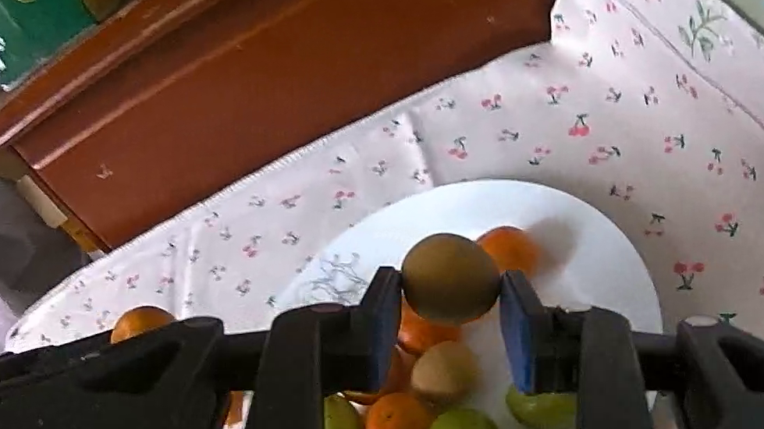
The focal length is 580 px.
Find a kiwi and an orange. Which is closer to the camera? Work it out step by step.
Kiwi: at (448, 274), depth ~ 13.5 cm
Orange: at (396, 418), depth ~ 21.3 cm
Compare the depths: 13.5 < 21.3
Closer to the camera: kiwi
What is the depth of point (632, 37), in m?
0.306
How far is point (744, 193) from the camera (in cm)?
24.2
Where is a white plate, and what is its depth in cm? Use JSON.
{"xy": [591, 263], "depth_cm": 25.2}
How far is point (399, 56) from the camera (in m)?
0.392
